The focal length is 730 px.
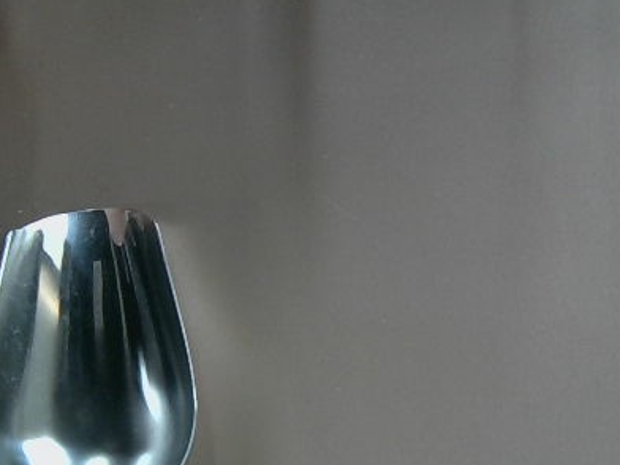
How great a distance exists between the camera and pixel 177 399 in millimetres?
331

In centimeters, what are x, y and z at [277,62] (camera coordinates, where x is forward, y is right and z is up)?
(36.5, -1.5, 8.3)

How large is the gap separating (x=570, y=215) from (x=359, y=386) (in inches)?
5.17

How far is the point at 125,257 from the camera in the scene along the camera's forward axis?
34.8cm

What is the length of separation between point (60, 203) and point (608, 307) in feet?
0.882

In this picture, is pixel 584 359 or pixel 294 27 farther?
pixel 294 27

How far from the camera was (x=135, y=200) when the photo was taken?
0.364 m

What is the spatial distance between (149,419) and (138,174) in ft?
0.384

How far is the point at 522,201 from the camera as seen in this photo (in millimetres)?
349

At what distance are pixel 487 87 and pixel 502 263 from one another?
0.284ft

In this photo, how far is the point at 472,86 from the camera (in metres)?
0.356

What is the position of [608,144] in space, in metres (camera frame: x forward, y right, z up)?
(0.348, 0.146, 0.043)

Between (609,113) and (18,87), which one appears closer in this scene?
(609,113)

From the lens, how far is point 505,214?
349 millimetres

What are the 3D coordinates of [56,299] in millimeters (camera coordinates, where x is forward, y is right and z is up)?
(342, -114, -31)

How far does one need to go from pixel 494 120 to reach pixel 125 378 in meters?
0.211

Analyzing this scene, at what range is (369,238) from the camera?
1.158 feet

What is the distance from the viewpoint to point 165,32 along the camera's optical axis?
1.216 ft

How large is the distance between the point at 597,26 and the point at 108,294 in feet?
0.877

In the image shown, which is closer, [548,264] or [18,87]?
[548,264]

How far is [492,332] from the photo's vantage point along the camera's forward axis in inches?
13.54
